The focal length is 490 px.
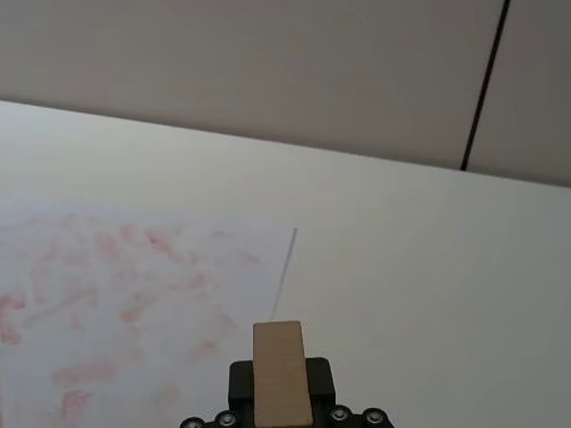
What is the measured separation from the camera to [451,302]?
0.932ft

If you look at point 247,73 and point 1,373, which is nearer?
point 1,373

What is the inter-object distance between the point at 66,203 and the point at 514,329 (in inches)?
11.93

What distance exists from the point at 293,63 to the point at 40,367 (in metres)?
0.30

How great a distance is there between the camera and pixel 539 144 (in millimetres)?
395

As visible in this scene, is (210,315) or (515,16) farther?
(515,16)

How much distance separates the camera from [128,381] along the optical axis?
0.23m

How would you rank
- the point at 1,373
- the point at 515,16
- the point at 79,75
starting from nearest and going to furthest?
the point at 1,373 → the point at 515,16 → the point at 79,75

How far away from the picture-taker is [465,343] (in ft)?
0.84

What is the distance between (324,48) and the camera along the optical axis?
403mm

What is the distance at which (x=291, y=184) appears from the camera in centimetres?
38.7

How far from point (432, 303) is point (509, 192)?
0.15 meters

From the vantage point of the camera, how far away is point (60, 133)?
0.45 meters

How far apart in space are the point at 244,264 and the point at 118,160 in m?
0.17

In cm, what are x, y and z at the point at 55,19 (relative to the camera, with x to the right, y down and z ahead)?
(-21.1, -17.8, 45.4)

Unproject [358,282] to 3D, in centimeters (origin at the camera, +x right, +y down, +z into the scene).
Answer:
(4.4, 4.1, 29.5)

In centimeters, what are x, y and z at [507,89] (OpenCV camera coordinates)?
(16.6, -9.3, 38.2)

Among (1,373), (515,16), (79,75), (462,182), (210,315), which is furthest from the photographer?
(79,75)

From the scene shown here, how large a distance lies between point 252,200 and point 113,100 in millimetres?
211

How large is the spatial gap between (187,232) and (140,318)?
0.08m

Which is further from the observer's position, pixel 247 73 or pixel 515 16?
pixel 247 73

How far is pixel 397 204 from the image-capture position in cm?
36.9

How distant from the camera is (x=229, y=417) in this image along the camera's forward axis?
0.14 meters
